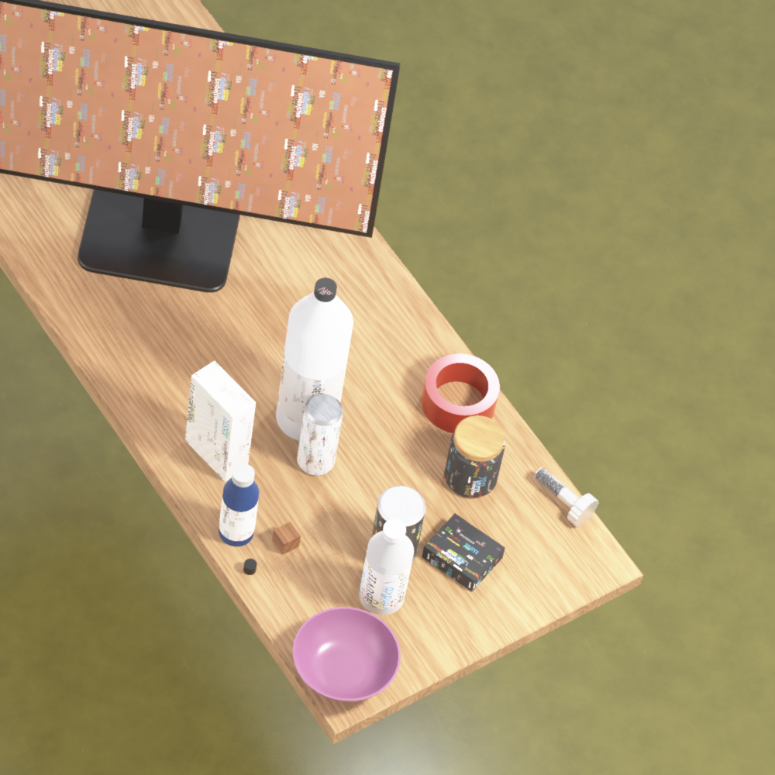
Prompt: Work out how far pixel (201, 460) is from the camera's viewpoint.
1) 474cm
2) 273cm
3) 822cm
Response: 1

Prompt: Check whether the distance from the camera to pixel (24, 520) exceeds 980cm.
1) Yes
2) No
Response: 2

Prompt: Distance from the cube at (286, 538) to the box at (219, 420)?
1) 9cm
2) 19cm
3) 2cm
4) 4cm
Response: 2

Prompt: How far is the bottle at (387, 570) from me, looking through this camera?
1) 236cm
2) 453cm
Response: 2

